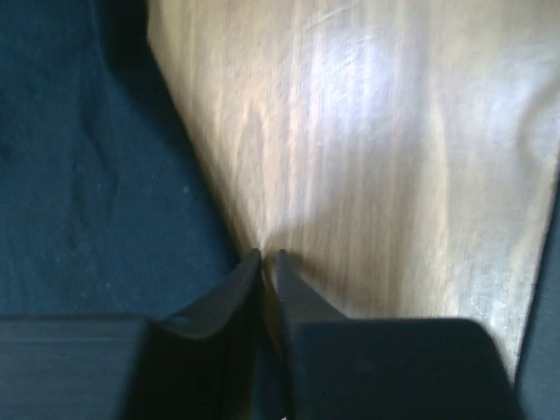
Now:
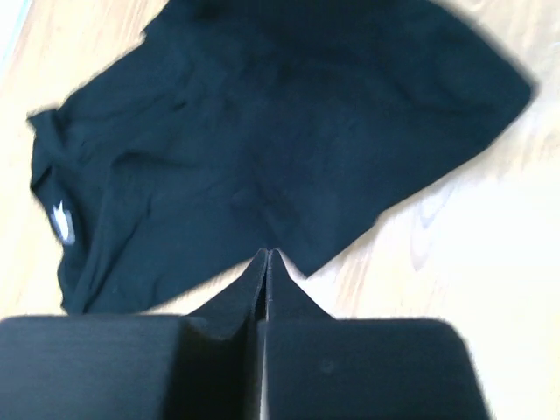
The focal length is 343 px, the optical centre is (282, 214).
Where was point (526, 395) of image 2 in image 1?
out of view
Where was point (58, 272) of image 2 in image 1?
out of view
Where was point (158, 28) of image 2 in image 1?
out of view
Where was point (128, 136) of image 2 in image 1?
out of view
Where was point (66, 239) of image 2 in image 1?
out of view
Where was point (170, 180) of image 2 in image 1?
out of view
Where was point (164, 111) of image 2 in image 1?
out of view
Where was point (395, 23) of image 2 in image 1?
out of view
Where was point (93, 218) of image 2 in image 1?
out of view
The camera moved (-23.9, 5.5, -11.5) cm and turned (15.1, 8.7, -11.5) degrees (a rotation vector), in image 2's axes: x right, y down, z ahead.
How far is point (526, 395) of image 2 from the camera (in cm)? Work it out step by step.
In image 1: out of view, so can't triangulate
Depth ≈ 24.2 cm
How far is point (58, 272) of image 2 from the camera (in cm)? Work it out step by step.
In image 1: out of view, so can't triangulate
Depth ≈ 34.8 cm
